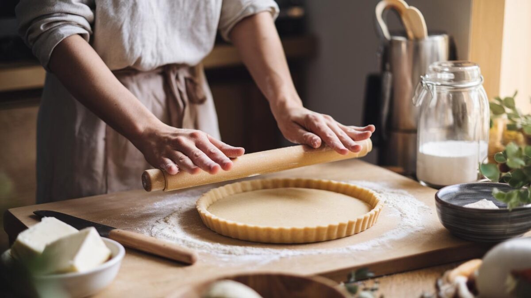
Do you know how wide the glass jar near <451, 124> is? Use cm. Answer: 11.2 cm
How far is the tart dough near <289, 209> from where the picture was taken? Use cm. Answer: 123.9 cm
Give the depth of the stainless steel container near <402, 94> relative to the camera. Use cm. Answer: 154.5 cm
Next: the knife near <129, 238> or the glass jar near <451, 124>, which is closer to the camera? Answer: the knife
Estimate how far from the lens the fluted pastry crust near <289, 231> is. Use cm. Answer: 113.1 cm
